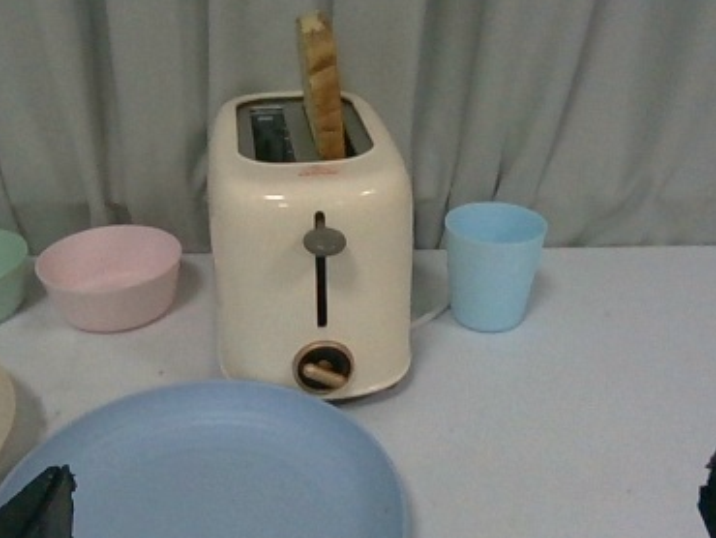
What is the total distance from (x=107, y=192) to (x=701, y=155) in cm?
52.1

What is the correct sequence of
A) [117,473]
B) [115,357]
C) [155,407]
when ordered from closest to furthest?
[117,473]
[155,407]
[115,357]

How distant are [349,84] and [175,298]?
230 millimetres

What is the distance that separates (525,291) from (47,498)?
0.543 meters

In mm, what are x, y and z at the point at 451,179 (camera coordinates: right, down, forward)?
(81, -78, 685)

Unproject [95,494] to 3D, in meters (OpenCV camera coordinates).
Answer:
(-0.154, 0.133, 0.437)

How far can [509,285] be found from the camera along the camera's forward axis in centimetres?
59.2

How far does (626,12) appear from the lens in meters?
0.616

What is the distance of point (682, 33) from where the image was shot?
24.93 inches

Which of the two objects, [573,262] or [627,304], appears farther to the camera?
[573,262]

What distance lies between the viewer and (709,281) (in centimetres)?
69.6

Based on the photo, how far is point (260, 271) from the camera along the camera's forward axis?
0.468 meters

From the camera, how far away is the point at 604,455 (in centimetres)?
49.4

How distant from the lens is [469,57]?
633mm

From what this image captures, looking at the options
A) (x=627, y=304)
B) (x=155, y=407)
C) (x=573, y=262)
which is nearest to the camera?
(x=155, y=407)

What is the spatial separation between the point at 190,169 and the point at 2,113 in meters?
0.164

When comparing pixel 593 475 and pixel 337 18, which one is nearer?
pixel 593 475

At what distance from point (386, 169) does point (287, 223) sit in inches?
2.87

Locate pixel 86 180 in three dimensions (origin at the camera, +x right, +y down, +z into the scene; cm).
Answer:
(-23.8, -7.7, 65.9)

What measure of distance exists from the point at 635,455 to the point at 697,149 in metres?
0.318

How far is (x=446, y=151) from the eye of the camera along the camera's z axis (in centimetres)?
67.2

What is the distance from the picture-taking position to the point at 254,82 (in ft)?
2.063

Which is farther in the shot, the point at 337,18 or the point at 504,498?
the point at 337,18
